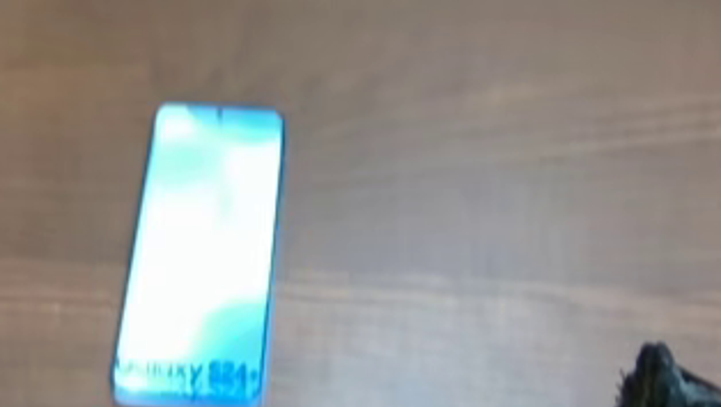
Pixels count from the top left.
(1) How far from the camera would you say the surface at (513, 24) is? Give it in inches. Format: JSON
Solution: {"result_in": 18.3}
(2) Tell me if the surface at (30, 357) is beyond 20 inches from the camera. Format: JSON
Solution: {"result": false}
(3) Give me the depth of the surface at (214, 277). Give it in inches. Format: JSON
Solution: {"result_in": 15.0}
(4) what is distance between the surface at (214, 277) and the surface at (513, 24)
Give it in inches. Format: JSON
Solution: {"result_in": 9.4}
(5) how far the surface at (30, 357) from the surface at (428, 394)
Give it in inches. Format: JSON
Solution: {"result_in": 7.8}
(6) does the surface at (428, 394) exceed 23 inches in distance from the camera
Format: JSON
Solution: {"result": false}
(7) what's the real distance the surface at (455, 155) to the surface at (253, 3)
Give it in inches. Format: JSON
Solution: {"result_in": 6.1}
